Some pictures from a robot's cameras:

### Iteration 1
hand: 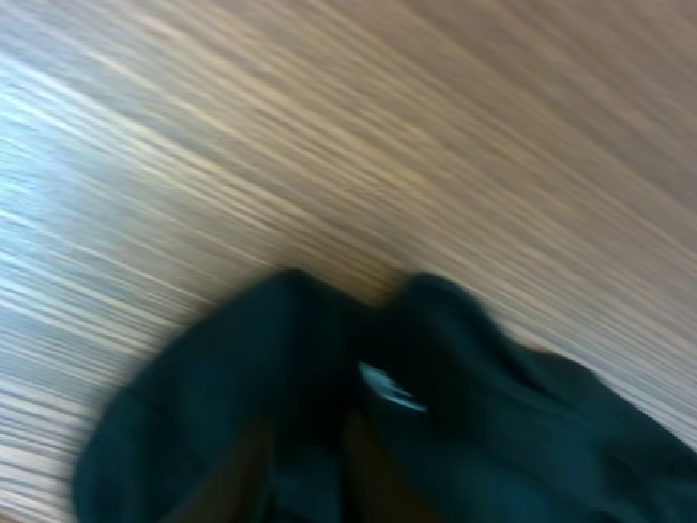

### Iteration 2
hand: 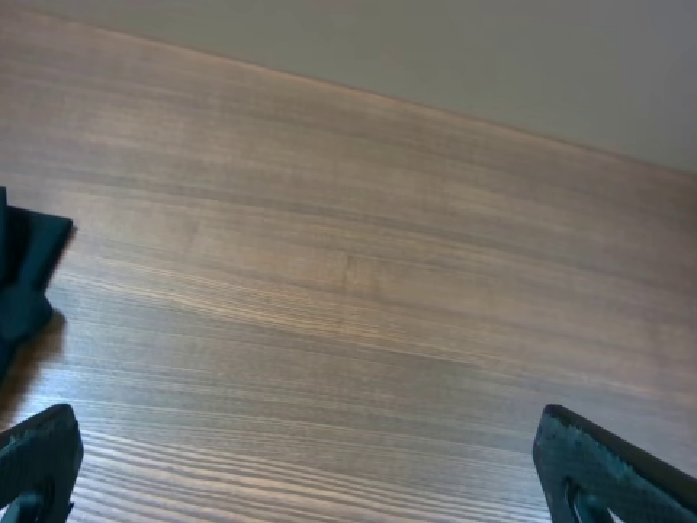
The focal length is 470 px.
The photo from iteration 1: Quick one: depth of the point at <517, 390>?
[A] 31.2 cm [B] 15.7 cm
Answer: [B] 15.7 cm
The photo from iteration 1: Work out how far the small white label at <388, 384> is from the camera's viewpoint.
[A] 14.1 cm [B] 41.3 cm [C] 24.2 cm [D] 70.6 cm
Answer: [A] 14.1 cm
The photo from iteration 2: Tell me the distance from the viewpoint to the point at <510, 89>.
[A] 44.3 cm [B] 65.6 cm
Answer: [B] 65.6 cm
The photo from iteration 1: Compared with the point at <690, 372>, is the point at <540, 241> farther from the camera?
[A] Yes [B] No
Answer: [B] No
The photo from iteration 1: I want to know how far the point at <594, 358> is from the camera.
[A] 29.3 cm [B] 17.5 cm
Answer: [B] 17.5 cm
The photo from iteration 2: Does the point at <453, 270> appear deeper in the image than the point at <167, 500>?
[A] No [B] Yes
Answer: [B] Yes
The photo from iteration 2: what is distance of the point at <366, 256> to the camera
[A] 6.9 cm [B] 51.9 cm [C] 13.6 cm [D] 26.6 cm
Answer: [B] 51.9 cm
